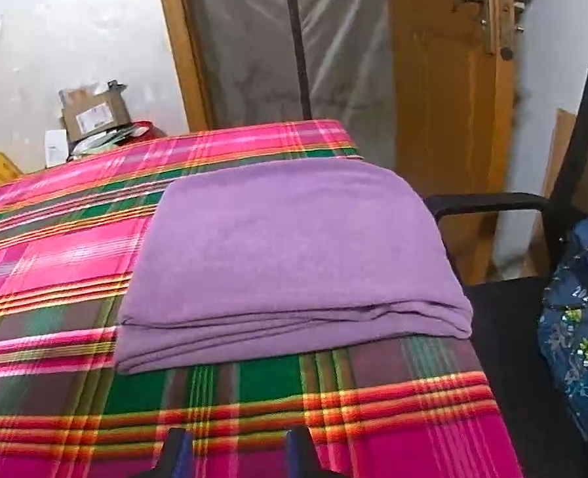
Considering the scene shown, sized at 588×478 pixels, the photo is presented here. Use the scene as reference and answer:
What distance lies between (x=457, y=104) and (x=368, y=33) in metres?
0.86

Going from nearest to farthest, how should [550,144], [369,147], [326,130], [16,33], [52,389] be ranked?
1. [52,389]
2. [326,130]
3. [550,144]
4. [16,33]
5. [369,147]

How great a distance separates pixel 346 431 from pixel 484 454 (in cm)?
7.3

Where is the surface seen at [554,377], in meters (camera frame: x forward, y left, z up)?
(0.511, -0.417, -0.184)

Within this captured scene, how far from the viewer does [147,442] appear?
17.9 cm

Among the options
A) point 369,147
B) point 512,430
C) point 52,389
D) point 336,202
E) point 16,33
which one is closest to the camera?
point 52,389

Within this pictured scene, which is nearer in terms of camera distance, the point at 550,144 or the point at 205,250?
the point at 205,250

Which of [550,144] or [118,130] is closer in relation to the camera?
[550,144]

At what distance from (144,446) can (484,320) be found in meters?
0.62

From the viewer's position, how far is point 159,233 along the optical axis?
0.29 m

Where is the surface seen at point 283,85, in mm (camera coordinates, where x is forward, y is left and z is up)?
(1686, 29, 677)

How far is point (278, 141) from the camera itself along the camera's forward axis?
57.7cm

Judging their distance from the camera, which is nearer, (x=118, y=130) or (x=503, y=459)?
(x=503, y=459)

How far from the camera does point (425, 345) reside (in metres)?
0.23

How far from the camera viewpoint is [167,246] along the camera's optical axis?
27.5 cm

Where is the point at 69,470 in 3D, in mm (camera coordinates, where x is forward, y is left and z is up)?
(162, 118, -117)

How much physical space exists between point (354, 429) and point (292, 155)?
39.8 cm

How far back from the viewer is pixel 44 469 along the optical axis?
0.529 feet

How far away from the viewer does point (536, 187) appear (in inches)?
39.12

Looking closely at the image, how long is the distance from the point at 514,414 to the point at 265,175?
1.561 ft

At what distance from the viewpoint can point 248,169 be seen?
13.17 inches

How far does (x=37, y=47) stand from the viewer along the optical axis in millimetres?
1186

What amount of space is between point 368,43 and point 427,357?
169.6 cm
